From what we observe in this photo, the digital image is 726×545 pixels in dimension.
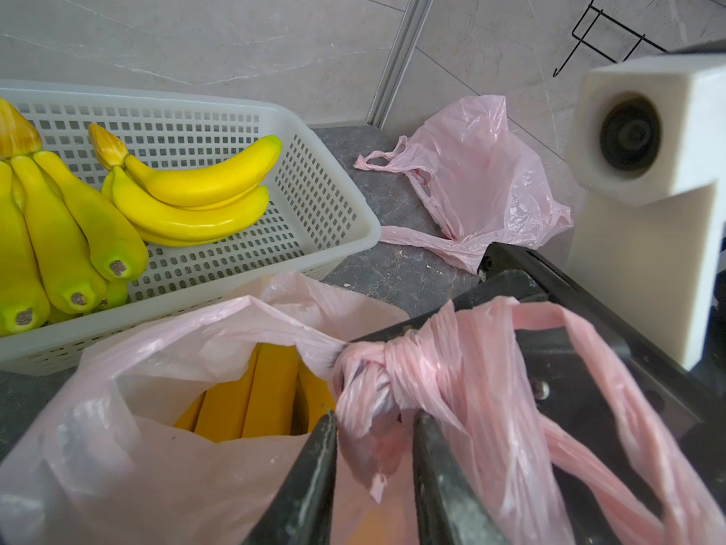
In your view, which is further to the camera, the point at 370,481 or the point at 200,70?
the point at 200,70

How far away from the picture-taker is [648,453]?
2.60 inches

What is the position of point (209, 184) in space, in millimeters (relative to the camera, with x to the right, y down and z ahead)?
(-159, -87, 323)

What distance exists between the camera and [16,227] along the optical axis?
0.821 ft

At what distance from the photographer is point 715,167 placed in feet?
0.22

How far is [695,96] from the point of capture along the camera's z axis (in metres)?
0.06

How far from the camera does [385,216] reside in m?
0.55

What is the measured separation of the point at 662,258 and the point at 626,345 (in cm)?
2.7

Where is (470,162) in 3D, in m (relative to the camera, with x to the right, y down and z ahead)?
(0.206, -0.197, 0.565)

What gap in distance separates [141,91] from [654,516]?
1.569ft

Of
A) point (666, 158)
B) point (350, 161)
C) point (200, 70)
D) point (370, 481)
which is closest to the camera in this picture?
point (666, 158)

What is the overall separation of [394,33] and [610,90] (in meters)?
0.75

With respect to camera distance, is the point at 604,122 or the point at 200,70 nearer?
the point at 604,122

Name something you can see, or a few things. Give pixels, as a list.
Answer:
- plastic bag (153, 472)

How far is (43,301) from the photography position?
7.66 inches

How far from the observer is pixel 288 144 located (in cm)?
44.0

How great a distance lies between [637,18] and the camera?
440mm

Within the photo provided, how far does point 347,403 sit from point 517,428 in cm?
4.5
